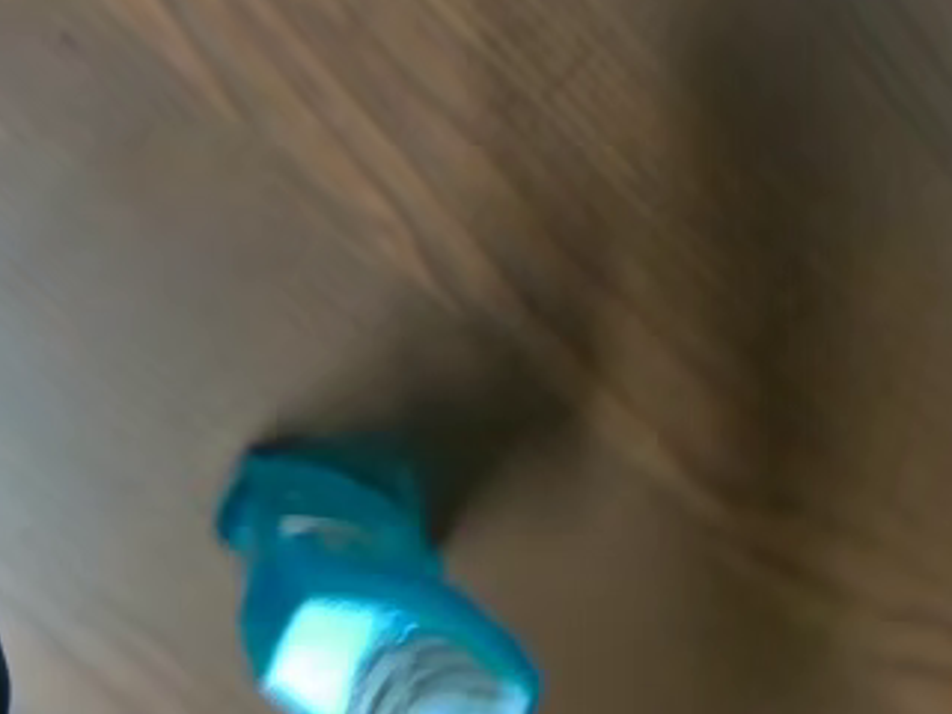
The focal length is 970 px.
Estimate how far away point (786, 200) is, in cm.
39.7
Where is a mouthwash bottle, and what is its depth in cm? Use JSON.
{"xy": [397, 673], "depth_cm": 19.3}
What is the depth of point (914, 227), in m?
0.417
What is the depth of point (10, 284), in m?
0.311
